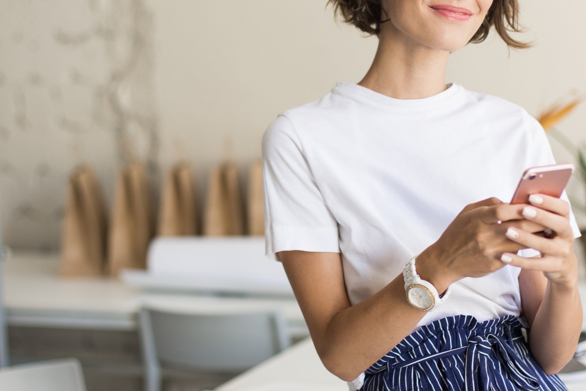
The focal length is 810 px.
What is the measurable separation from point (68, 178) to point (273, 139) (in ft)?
6.99

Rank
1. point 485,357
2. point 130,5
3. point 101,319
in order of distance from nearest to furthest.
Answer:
point 485,357, point 101,319, point 130,5

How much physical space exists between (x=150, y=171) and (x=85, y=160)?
273 millimetres

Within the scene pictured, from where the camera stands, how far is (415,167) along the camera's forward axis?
3.29ft

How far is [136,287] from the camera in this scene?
2507 millimetres

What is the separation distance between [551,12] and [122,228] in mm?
1491

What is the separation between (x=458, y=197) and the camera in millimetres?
1000

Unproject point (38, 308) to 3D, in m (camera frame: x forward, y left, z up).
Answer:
(2.32, 0.71, -0.31)

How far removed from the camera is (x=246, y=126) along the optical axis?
2690mm

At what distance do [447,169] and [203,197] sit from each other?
186 cm

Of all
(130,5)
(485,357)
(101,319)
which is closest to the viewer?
(485,357)

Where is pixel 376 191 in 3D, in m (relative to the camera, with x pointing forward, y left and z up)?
(1.00, -0.10, 0.00)

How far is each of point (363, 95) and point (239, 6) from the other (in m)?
1.69

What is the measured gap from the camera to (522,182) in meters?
0.81

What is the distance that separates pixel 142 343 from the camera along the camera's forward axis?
7.27 feet

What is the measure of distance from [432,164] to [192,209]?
1751 millimetres

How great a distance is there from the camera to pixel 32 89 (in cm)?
301

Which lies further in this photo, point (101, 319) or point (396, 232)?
point (101, 319)

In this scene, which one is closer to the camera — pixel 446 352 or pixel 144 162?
pixel 446 352

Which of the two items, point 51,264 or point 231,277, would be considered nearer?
point 231,277

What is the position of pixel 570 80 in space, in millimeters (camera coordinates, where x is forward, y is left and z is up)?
(2282, -796, 329)

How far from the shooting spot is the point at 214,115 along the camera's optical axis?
2723 mm

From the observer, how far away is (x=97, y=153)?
293cm
